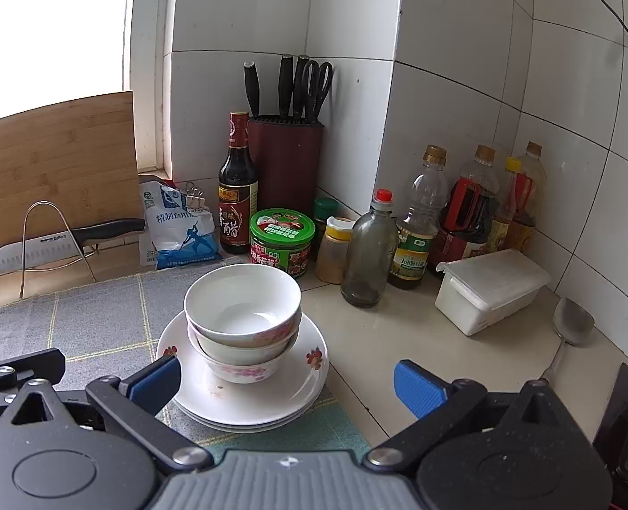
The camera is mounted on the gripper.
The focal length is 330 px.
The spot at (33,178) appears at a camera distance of 14.9 inches.
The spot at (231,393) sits 12.2 inches from the camera.
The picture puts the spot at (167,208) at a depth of 20.8 inches.
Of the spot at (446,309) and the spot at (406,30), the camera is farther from the spot at (446,309).
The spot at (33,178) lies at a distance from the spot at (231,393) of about 18.1 inches.
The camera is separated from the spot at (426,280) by 23.4 inches.
